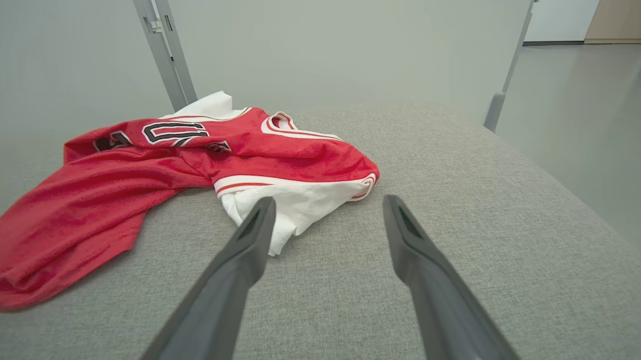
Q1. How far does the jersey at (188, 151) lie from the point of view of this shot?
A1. Its depth is about 27 centimetres.

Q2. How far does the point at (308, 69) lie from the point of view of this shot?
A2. Its depth is about 77 centimetres.

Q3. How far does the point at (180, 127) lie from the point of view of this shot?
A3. Its depth is about 28 centimetres.

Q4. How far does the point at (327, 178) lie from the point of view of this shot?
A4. Its depth is about 26 centimetres.

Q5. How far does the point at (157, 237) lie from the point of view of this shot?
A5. Its depth is about 23 centimetres.

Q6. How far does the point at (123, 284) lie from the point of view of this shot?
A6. Its depth is about 19 centimetres.

